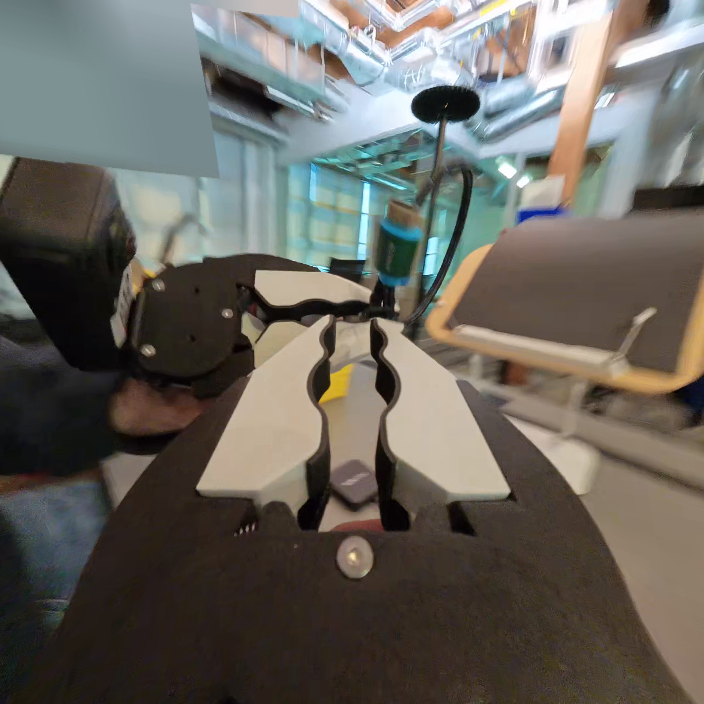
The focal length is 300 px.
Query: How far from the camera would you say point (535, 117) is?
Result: 3.13m
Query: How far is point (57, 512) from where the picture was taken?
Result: 0.31m
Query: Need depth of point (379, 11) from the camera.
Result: 2.53m
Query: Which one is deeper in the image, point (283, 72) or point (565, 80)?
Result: point (283, 72)
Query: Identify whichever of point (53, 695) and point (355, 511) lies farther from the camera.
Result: point (355, 511)
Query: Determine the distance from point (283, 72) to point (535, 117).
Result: 2.63m
